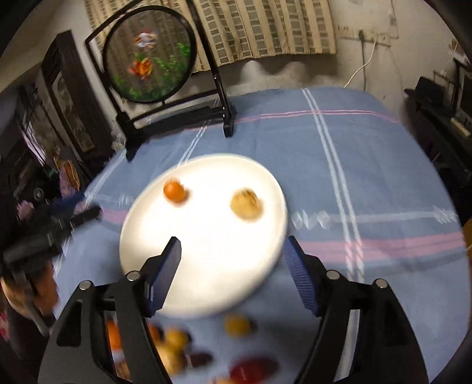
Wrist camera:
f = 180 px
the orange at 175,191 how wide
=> 4.5 cm
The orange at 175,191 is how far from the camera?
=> 28.7 cm
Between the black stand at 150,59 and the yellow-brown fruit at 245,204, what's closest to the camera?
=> the yellow-brown fruit
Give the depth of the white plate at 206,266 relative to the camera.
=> 21.3 cm
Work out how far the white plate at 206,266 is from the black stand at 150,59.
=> 49.0 cm
